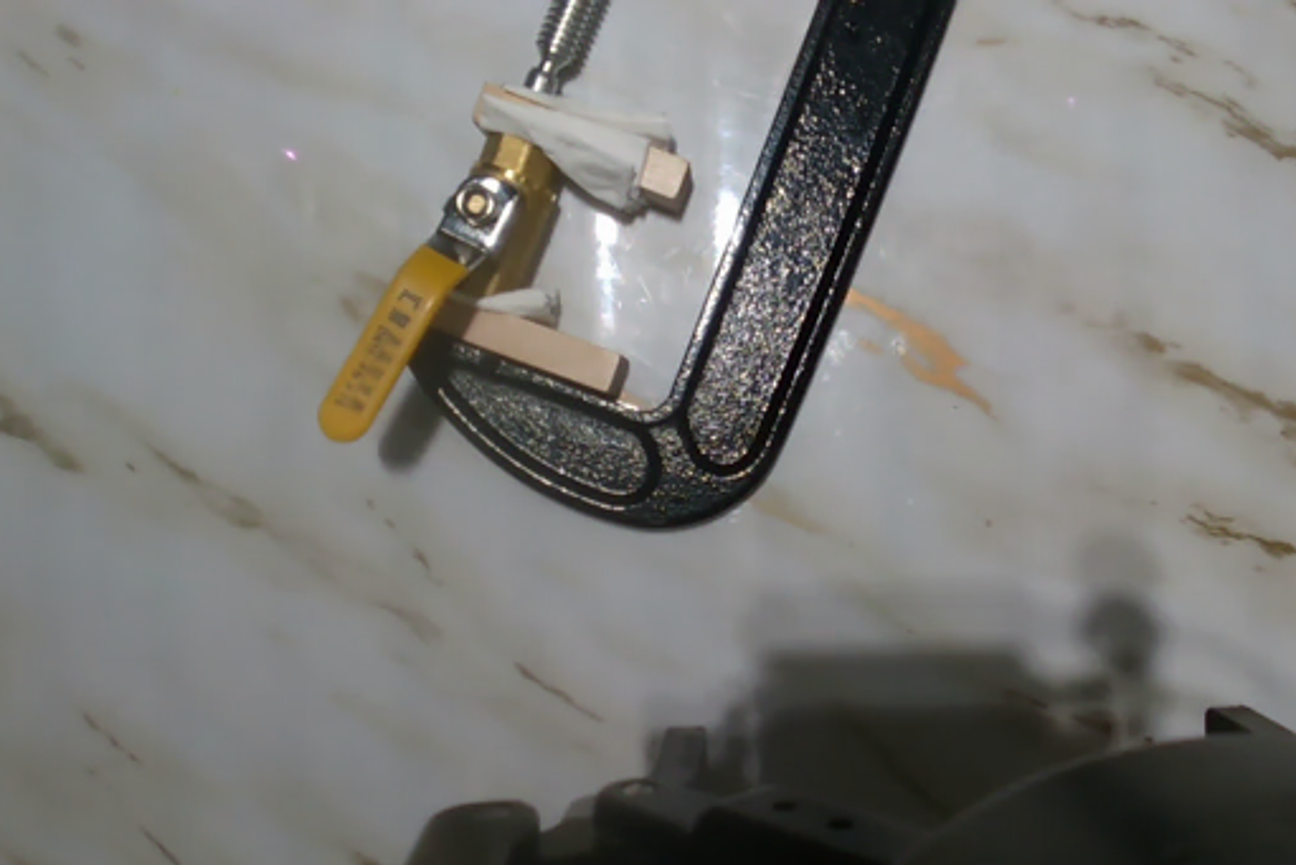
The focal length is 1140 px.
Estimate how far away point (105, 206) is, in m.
0.426
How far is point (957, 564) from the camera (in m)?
0.428
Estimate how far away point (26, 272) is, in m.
0.427
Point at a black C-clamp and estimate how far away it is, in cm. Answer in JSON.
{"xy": [658, 468], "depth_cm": 41.6}
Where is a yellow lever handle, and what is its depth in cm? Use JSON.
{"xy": [432, 275], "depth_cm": 36.6}
